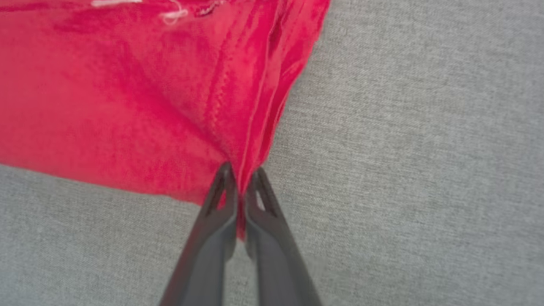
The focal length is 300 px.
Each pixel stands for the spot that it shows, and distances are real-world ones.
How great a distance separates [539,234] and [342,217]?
8.9cm

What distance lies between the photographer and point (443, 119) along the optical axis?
0.496 feet

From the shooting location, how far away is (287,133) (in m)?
0.151

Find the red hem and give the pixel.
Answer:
(242, 168)

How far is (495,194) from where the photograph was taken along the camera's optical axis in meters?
0.151

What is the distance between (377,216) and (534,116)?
0.282ft

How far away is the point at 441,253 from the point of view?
15.1 cm

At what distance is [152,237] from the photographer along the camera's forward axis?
0.153m

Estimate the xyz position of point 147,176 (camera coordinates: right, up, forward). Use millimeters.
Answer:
(-62, -12, 145)

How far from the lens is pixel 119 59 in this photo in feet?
0.467

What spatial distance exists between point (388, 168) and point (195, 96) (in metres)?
0.096

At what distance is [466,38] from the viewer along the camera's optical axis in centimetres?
15.3

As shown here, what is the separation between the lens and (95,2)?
14.2 cm

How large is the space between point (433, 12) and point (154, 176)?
0.159 m

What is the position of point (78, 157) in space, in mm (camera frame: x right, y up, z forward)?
(-101, -3, 145)
